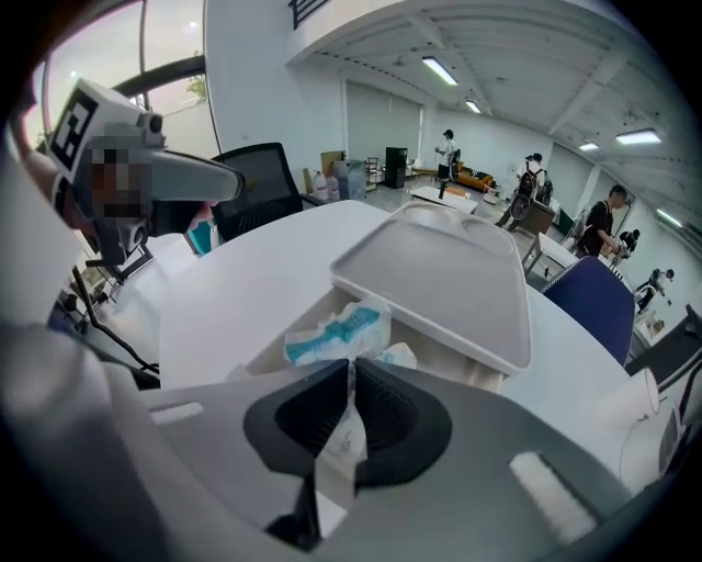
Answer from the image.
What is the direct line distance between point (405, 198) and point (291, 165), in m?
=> 2.327 meters
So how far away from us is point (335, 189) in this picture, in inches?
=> 112.6 inches
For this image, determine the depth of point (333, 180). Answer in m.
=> 2.762 meters
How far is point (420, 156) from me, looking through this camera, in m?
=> 4.228 meters
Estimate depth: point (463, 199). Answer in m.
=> 1.387 meters
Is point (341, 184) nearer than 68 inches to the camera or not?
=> Nope
